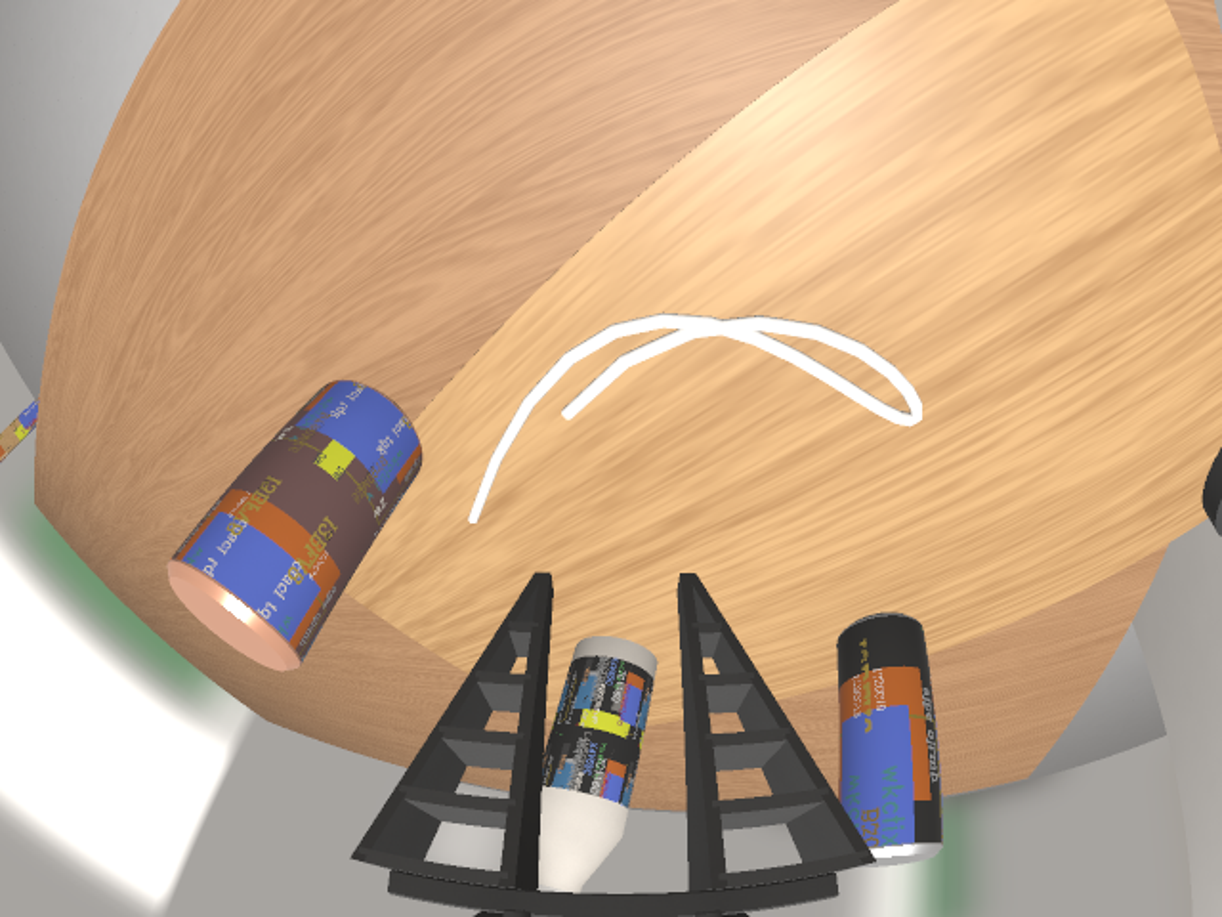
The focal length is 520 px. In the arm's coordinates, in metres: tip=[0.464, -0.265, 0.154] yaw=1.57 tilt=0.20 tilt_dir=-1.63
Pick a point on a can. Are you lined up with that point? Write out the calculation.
Can: at (298, 524)
Spot straight below the gripper: (655, 420)
Offset right in the image ≈ -0.117 m
Offset up in the image ≈ -0.004 m
Image right, in the arm's axes = (cos(yaw), sin(yaw)) = (cos(1.57), sin(1.57)) = (0.001, 1.000)
Image up, in the arm's axes = (-sin(yaw), cos(yaw)) = (-1.000, 0.001)
Move = offset right * image right + offset up * image up = -0.117 * (0.001, 1.000) + (-0.004) * (-1.000, 0.001) = (0.004, -0.117) m
New position = tip + move = (0.464, -0.265) + (0.004, -0.117) = (0.468, -0.382) m
Length of the move = sqrt(0.004^2 + (-0.117)^2) = 0.117 m
Lined up (within 0.02 m)? 0.117 >= 0.02, so no
